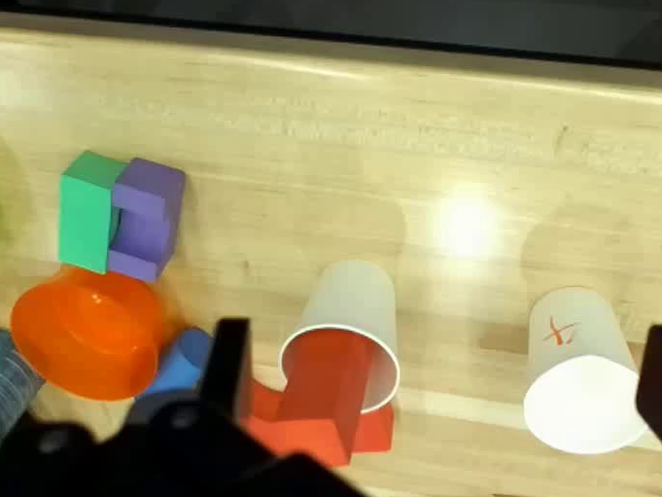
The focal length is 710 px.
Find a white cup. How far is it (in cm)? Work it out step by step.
Pixel: (582, 417)
Opposite edges: (562, 289), (590, 453)
Apparent size = √((590 - 562)² + (453 - 289)²) = 166 px
Physical size ≈ 11.0 cm
Depth = focal length × physical size / apparent size = 710 × 11.0 / 166 = 47.0 cm
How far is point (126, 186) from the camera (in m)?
0.472
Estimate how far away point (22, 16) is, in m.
0.481
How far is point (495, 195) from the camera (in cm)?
46.8
